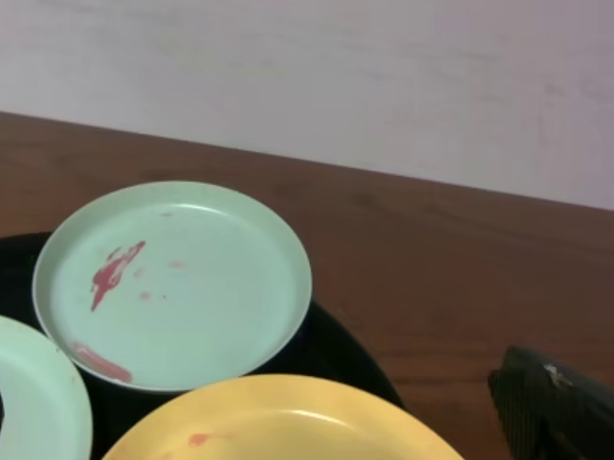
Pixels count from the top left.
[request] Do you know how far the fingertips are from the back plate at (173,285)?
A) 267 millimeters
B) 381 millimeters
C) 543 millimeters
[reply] A
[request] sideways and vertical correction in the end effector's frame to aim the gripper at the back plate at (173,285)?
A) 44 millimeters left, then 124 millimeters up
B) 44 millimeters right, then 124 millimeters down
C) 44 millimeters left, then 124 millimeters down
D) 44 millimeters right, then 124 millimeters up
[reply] C
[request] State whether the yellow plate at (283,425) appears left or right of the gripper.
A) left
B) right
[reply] B
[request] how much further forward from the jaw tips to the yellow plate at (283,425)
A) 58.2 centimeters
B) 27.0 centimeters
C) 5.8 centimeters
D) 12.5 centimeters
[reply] D
